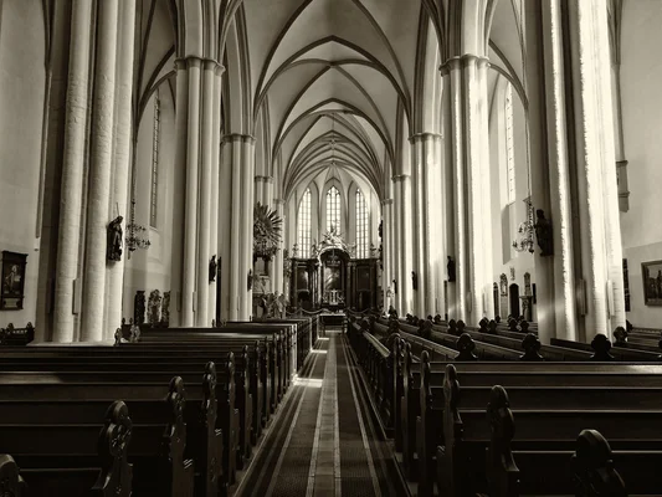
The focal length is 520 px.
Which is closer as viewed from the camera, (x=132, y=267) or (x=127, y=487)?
(x=127, y=487)

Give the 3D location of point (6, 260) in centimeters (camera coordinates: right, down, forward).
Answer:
(-666, 24, 1076)

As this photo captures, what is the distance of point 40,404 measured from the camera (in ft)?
9.49

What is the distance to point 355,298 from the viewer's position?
3903 cm

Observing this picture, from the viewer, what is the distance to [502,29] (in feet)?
54.4

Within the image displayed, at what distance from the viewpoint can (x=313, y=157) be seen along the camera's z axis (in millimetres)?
36501

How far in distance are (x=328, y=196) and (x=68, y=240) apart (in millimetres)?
36900

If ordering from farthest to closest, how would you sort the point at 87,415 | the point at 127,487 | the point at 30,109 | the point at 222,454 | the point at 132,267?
the point at 132,267 → the point at 30,109 → the point at 222,454 → the point at 87,415 → the point at 127,487

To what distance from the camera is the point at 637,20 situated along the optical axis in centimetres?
1258

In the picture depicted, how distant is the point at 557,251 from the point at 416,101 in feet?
39.3

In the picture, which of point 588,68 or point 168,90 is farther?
point 168,90

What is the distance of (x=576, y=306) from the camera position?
7.15m

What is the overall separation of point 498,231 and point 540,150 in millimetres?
14027

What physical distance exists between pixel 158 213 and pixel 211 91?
8.27 meters

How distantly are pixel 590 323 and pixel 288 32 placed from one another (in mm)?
15957

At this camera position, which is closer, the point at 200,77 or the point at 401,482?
the point at 401,482

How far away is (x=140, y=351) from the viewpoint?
5483 mm

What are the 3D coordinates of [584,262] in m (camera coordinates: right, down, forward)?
(3.46, 0.19, 7.14)

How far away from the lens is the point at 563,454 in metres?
2.02

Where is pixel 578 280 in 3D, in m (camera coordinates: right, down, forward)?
(3.38, 0.43, 7.15)

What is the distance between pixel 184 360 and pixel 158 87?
54.2 feet

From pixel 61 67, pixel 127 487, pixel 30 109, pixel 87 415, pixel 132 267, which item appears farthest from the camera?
pixel 132 267

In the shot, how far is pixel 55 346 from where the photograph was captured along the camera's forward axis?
20.6ft
